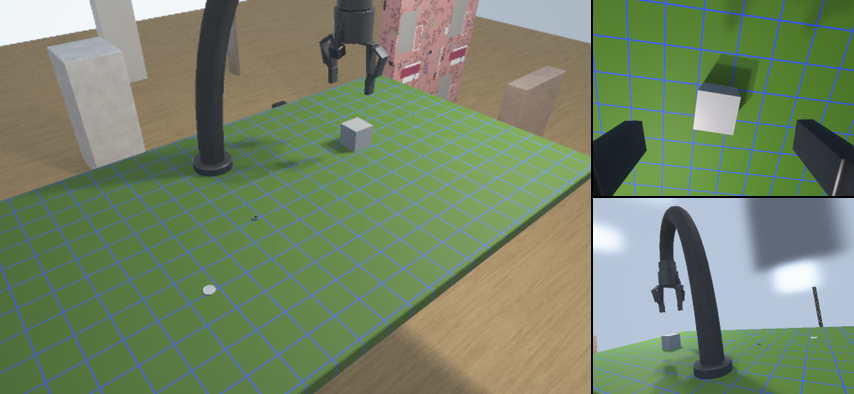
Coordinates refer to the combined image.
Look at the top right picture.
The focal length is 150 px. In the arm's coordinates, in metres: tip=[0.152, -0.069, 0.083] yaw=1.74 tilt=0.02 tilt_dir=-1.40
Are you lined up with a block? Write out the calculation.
Block: pixel (716, 108)
Spot straight below the gripper: (722, 85)
Offset right in the image ~ -0.006 m
Offset up in the image ~ -0.020 m
Image right, in the arm's axes = (cos(yaw), sin(yaw)) = (cos(1.74), sin(1.74)) = (-0.168, 0.986)
Image up, in the arm's axes = (-sin(yaw), cos(yaw)) = (-0.986, -0.168)
Move = offset right * image right + offset up * image up = -0.006 * (-0.168, 0.986) + (-0.020) * (-0.986, -0.168) = (0.021, -0.003) m
Target = tip + move = (0.152, -0.069) + (0.021, -0.003) = (0.173, -0.072) m
Length of the move = sqrt(0.021**2 + (-0.003)**2) = 0.021 m
Lined up (within 0.02 m)? 0.021 >= 0.02, so no
